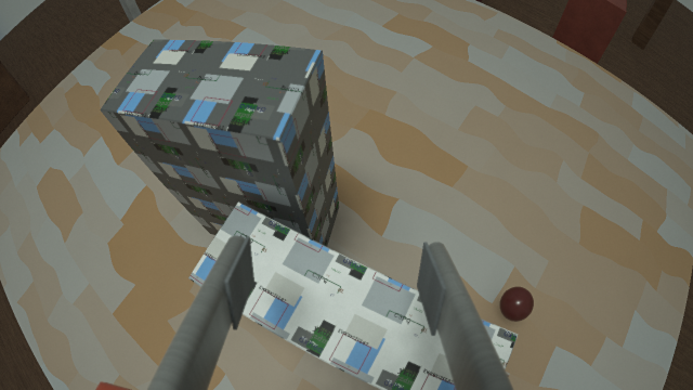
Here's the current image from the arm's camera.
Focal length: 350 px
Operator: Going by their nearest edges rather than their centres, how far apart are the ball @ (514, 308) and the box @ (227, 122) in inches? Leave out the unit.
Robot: 8.2
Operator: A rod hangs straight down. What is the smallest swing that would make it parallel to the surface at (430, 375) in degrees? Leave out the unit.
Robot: 90
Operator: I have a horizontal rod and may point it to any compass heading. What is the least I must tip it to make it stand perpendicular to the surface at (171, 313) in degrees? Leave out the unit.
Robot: 90
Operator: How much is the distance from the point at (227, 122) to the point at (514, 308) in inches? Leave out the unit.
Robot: 12.9
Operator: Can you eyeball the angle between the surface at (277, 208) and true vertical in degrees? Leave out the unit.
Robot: 0
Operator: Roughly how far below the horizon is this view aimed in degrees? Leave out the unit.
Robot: 63
